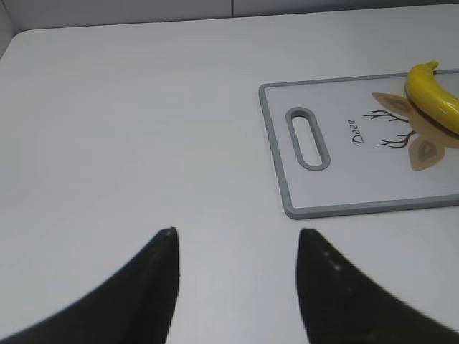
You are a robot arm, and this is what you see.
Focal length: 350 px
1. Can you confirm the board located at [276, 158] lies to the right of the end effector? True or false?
True.
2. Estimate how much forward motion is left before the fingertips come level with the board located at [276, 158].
30.6 centimetres.
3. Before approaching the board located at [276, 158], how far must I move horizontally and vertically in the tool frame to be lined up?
Right 5.1 centimetres, down 7.6 centimetres.
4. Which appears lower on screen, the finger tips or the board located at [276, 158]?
The finger tips.
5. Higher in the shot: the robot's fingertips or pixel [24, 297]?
The robot's fingertips.
